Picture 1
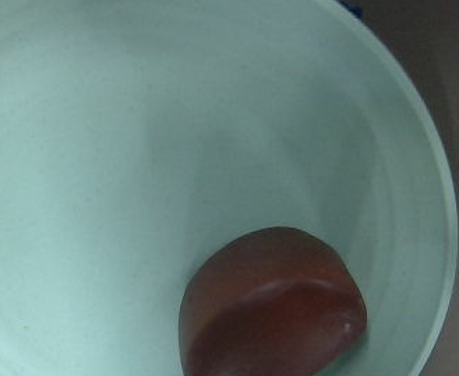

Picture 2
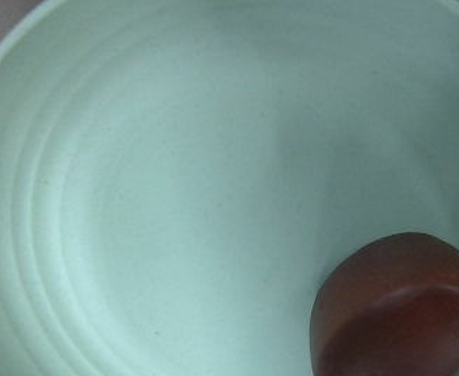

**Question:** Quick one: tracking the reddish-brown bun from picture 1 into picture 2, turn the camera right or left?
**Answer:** Right

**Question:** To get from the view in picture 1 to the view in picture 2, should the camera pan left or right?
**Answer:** Left

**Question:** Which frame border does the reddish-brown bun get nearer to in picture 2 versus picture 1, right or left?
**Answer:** Right

